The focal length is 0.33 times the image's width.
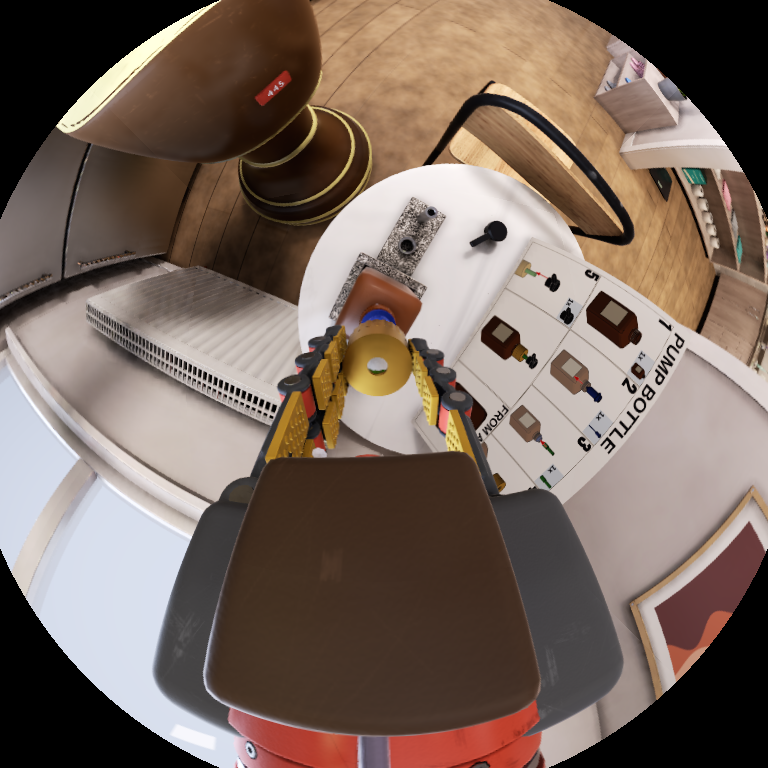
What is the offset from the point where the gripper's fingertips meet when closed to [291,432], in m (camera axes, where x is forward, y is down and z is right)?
(-0.087, 0.031, -0.028)

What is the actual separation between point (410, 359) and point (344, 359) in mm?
43

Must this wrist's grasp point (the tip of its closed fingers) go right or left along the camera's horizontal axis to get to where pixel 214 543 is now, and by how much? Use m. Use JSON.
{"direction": "left", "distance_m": 0.032}

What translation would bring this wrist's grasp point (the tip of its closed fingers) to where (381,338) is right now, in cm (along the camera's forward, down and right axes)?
(-1.3, -1.4, 0.2)

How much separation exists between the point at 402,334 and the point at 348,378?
0.165ft

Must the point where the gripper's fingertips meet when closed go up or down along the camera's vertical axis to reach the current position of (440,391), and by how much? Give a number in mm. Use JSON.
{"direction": "down", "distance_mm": 18}

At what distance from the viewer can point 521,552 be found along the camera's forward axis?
35mm

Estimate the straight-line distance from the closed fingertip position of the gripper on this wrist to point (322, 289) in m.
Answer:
0.264

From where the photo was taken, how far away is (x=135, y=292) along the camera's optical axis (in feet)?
1.463

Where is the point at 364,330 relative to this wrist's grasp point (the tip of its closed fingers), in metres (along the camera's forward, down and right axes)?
(-0.005, -0.021, -0.009)

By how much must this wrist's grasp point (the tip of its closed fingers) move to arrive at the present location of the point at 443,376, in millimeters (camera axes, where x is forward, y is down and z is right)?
(-40, 10, 35)

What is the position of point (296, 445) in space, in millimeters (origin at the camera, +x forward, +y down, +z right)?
(84, 22, -31)

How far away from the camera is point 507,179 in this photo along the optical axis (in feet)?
0.918

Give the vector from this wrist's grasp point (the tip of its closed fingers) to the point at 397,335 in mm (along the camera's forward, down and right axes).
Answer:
(-6, -18, 13)

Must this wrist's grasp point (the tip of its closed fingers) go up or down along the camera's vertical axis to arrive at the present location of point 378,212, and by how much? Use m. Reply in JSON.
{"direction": "up", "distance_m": 0.243}

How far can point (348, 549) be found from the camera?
0.022 m

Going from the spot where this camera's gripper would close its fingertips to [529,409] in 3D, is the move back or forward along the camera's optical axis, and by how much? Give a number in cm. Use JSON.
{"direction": "forward", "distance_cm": 15.7}

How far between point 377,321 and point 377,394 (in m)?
0.052

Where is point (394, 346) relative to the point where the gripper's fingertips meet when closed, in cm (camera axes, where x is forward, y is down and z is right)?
(-1.1, -1.0, 1.1)

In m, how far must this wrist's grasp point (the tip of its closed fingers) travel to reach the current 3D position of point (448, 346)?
0.291
